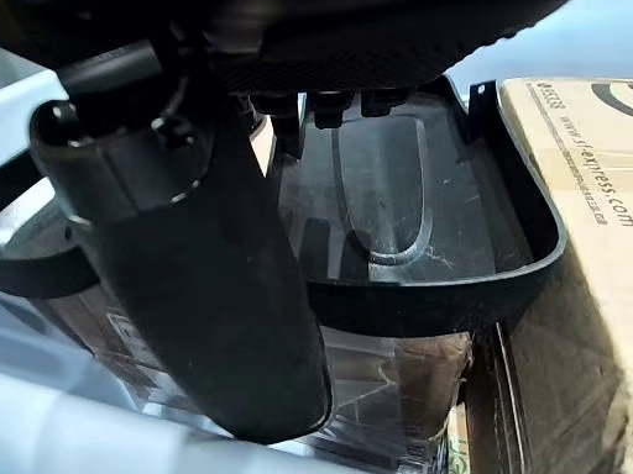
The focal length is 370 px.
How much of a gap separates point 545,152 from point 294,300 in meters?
0.165

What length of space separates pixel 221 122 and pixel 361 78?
27 mm

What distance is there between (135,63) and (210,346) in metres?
0.055

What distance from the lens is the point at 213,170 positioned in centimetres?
6.1

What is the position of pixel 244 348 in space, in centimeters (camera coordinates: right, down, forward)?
(-1.6, 2.5, 8.4)

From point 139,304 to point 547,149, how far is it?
7.81 inches

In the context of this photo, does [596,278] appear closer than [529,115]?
Yes

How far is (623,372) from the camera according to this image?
109 millimetres

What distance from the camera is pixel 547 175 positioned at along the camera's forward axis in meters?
0.174

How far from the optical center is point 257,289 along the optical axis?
73 mm

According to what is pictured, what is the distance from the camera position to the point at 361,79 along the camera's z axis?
6.8 cm

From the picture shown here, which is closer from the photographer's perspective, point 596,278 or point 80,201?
point 80,201

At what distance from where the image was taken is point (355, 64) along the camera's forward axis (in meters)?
0.062

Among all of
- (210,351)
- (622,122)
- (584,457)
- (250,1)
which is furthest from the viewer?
(622,122)

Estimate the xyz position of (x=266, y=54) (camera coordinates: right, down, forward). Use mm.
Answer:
(-8, -28, 56)

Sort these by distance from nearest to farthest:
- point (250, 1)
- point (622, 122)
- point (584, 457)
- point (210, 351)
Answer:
point (250, 1) → point (210, 351) → point (584, 457) → point (622, 122)

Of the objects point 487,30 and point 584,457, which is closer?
point 487,30

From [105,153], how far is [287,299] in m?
0.046

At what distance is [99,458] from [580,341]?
0.528 ft

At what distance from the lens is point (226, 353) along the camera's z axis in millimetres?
82

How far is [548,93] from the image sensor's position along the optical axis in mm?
235

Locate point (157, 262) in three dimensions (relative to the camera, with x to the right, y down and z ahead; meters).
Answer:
(-0.026, 0.004, 0.061)

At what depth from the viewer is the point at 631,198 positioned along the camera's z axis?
0.522 ft
